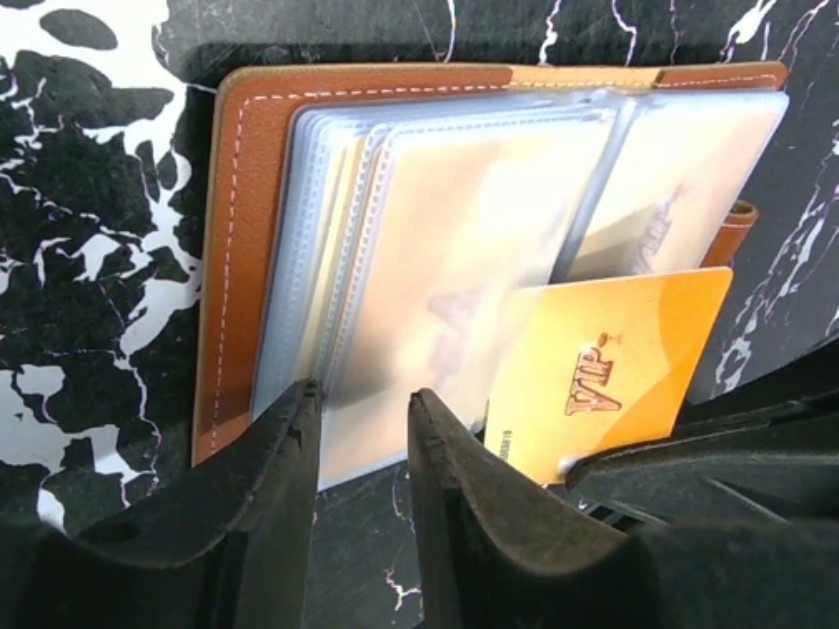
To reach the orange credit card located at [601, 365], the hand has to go right.
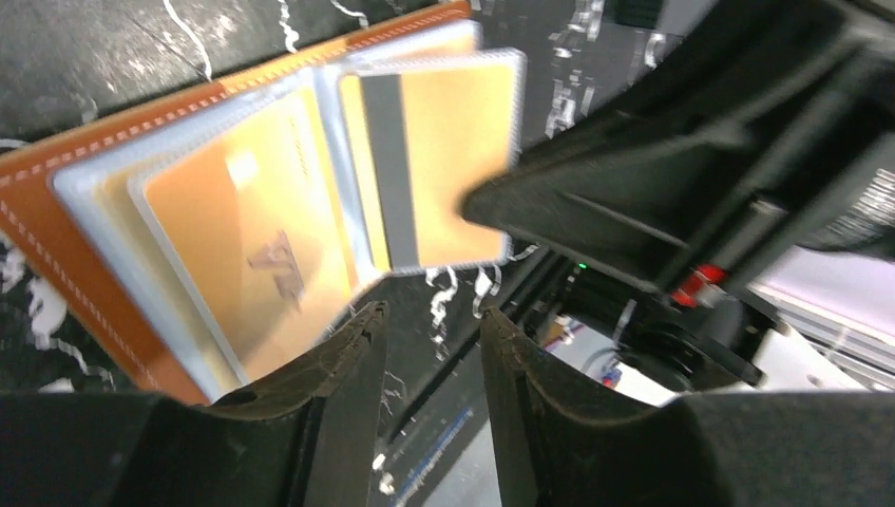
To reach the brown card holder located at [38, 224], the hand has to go left.
